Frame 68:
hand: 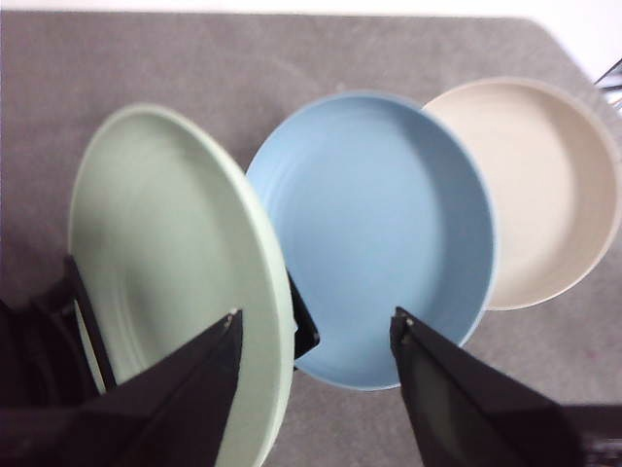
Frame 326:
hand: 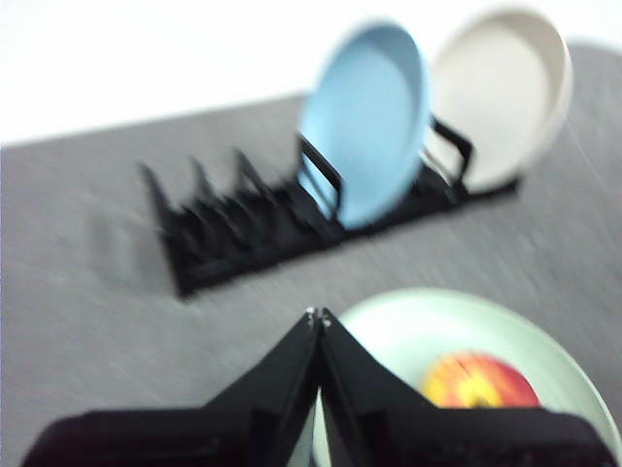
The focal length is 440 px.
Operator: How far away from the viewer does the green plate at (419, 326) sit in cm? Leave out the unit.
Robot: 37.2
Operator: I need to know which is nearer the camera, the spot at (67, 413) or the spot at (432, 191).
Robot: spot at (67, 413)
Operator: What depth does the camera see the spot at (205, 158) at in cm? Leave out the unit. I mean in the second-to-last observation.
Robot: 20.4
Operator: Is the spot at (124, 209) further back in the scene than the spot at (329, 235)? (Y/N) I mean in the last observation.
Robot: Y.
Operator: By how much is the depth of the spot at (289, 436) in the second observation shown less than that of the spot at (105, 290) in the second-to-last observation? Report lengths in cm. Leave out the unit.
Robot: 19.0
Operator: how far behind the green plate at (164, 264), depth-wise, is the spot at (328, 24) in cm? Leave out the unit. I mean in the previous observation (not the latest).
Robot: 34.7
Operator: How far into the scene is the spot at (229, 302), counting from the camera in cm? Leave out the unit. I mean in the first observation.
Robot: 22.0
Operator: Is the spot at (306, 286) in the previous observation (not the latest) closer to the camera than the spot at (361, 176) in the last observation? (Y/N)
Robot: Y.
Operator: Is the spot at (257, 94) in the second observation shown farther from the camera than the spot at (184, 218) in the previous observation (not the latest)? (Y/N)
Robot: Y.
